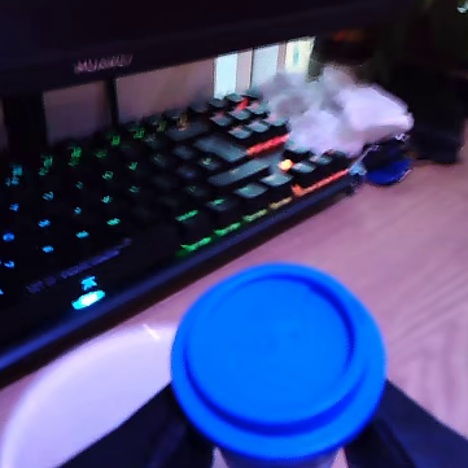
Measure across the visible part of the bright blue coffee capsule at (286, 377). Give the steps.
True span ≈ 3.5 cm
Edges: (203, 294), (350, 441)
Span in the image = sqrt((350 - 203)^2 + (441 - 294)^2) = 208 px
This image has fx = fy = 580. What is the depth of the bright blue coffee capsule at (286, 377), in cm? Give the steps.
Distance = focal length * true span / span in the image = 580 * 3.5 / 208 = 9.8 cm
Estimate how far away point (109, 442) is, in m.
0.089
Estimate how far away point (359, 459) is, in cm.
10.3
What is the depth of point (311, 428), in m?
0.089
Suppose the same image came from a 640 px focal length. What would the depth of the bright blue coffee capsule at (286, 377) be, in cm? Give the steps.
Distance = focal length * true span / span in the image = 640 * 3.5 / 208 = 10.8 cm
